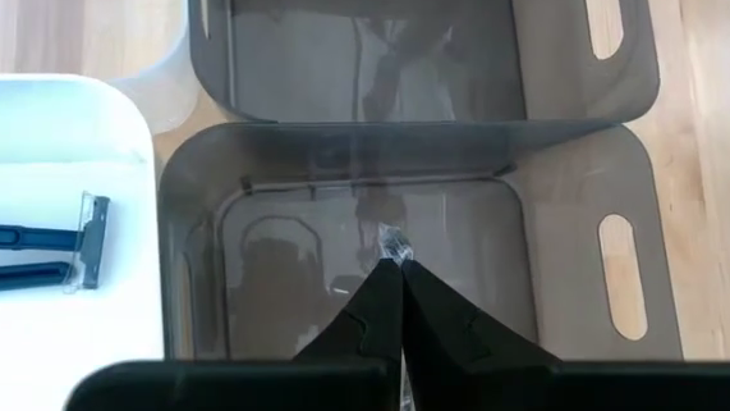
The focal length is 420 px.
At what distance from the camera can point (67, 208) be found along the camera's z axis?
18.6cm

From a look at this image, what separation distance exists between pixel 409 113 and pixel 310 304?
12.0cm

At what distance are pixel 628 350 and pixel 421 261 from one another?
10.5cm

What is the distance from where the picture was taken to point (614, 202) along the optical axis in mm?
193

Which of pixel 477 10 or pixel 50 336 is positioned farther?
pixel 477 10

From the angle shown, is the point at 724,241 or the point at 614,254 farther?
the point at 724,241

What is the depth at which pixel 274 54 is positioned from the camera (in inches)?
8.84

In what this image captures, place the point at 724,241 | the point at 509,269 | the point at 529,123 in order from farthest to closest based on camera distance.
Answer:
1. the point at 724,241
2. the point at 509,269
3. the point at 529,123

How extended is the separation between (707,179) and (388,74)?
24.2 cm

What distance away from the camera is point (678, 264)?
0.275 metres

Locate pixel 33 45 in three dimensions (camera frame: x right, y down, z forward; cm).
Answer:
(-15.8, -7.6, 19.6)

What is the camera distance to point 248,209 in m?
0.207

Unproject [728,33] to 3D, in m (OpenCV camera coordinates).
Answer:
(0.276, -0.130, 0.315)

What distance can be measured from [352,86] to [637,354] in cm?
19.3

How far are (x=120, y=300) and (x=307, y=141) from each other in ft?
0.381

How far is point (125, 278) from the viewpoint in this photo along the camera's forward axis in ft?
0.623

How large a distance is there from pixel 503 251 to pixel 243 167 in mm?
153

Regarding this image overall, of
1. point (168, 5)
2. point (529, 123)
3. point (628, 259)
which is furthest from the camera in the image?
point (168, 5)

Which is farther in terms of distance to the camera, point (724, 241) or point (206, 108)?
point (724, 241)

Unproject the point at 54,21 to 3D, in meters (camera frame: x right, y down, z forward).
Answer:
(-0.151, -0.090, 0.199)

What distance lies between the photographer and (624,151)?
183 millimetres

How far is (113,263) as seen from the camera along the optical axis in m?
0.189

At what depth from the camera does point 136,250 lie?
19.2cm
